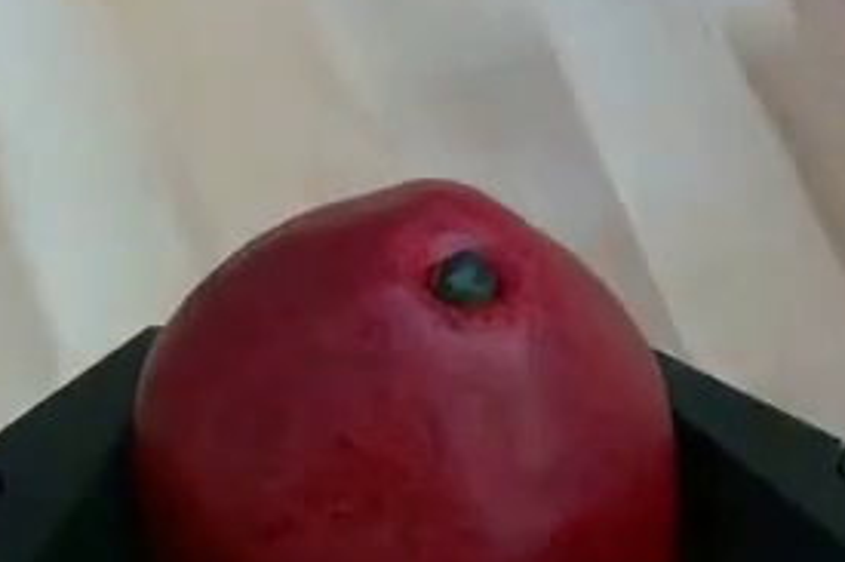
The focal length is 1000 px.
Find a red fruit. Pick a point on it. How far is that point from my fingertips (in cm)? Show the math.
Where the fingertips would meet: at (394, 378), depth ≈ 10.9 cm
Red fruit: at (404, 425), depth ≈ 6.7 cm
Forward = object depth - fingertip depth = 6.7 - 10.9 = -4.2 cm
Right of the fingertips ≈ -0.3 cm
Down from the fingertips ≈ -0.4 cm
Total distance = sqrt(forward^2 + right^2 + down^2) = sqrt((-4.2)^2 + (-0.3)^2 + (-0.4)^2) = 4.2 cm
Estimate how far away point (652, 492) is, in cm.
7.3
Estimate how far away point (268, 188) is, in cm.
22.1
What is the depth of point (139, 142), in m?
0.233
